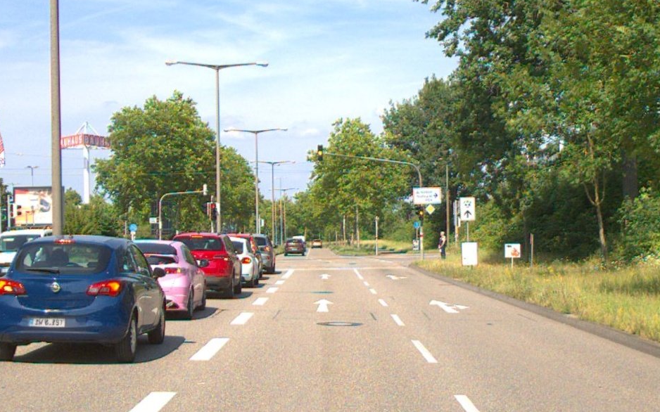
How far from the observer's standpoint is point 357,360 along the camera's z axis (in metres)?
14.3

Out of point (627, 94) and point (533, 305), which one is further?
point (533, 305)

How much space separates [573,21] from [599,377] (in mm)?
10901

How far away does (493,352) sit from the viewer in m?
15.2

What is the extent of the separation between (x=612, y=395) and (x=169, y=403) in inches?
170

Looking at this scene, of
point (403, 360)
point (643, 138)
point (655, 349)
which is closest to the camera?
point (403, 360)

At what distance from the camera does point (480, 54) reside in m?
43.5

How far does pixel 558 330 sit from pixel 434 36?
27.7m

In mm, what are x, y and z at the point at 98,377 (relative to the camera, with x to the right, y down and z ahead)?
(-2500, 1769, 12276)

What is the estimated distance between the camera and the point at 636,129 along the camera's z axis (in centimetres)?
2148

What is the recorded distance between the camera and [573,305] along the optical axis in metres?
21.4

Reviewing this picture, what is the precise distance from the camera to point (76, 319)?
13.2 metres

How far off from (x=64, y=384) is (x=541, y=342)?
25.9 ft

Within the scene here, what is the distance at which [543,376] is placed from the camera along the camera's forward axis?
12.6m

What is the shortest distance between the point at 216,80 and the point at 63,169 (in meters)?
36.3

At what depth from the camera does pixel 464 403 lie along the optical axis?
34.7ft

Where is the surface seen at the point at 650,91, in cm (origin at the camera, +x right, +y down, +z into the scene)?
(644, -219, 2279)

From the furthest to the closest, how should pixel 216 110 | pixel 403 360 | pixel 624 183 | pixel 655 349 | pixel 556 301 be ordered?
pixel 216 110, pixel 624 183, pixel 556 301, pixel 655 349, pixel 403 360

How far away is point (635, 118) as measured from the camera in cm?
2156

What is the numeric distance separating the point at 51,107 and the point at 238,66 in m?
36.6

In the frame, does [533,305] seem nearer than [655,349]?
No

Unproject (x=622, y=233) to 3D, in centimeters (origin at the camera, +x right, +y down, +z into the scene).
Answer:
(1163, 103, 4491)

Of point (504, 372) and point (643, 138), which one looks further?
point (643, 138)
